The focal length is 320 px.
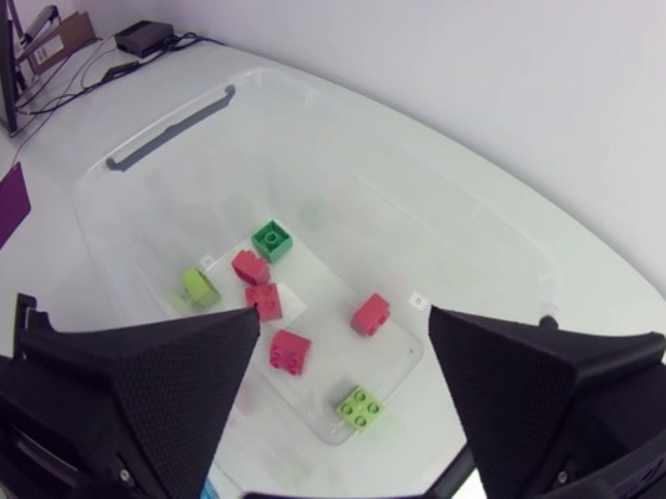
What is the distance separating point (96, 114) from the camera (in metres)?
0.497

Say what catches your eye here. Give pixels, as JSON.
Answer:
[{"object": "clear container", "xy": [335, 236]}]

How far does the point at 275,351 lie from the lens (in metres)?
0.263

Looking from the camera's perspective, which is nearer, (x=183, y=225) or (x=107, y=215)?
(x=107, y=215)

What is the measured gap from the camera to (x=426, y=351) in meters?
0.293

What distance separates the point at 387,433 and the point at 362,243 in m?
0.178

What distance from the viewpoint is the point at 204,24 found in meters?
0.611

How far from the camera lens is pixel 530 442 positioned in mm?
49

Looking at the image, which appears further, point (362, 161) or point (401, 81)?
point (401, 81)

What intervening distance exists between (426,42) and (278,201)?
0.310 meters

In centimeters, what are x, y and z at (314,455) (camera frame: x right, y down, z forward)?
(-1.9, 18.7, 24.2)

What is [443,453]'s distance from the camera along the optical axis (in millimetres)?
240

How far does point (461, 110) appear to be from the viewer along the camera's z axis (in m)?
0.413

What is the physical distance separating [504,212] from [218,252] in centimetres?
36.3

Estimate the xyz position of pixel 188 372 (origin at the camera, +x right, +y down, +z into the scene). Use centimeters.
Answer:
(-3.4, 2.9, 6.4)

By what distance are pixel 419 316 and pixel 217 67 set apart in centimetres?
61.9

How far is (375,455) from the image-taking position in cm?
24.3

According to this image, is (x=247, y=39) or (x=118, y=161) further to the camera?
(x=247, y=39)
